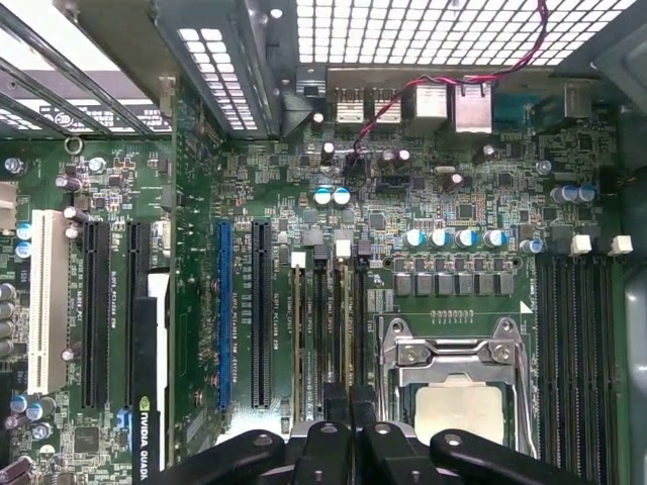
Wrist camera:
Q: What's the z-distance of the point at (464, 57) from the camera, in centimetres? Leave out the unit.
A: 16.5
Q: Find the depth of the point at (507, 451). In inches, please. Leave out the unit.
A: 4.0
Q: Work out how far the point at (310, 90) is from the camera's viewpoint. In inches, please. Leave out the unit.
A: 7.1
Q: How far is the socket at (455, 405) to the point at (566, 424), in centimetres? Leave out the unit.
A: 6.0
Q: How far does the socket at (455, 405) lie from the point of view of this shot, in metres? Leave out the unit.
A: 0.194
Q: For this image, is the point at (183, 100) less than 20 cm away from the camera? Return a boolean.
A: true
